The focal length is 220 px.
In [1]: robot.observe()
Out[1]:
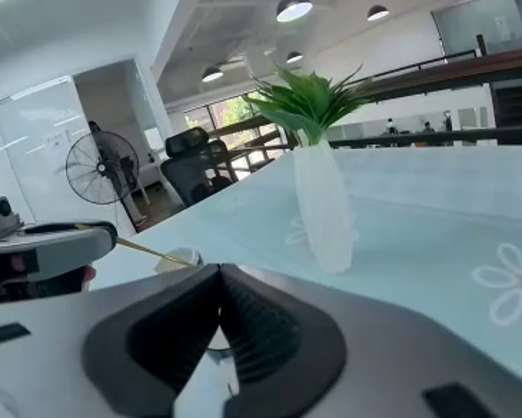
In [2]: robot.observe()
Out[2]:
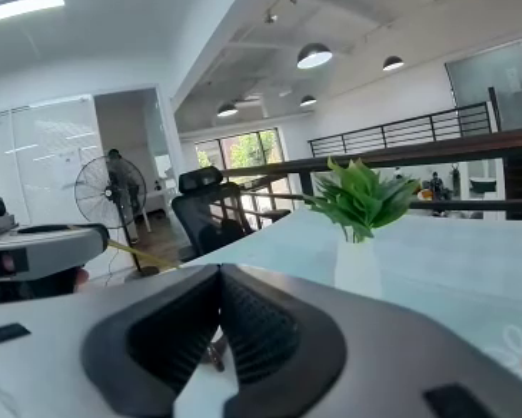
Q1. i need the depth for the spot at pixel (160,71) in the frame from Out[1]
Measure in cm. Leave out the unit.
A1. 249

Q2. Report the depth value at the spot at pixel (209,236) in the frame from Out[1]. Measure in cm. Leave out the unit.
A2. 59

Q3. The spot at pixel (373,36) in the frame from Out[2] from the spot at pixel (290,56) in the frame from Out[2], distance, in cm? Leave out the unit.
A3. 217

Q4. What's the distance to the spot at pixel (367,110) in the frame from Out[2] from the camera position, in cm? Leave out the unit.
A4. 528

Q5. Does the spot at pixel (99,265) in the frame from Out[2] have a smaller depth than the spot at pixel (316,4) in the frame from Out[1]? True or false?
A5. True

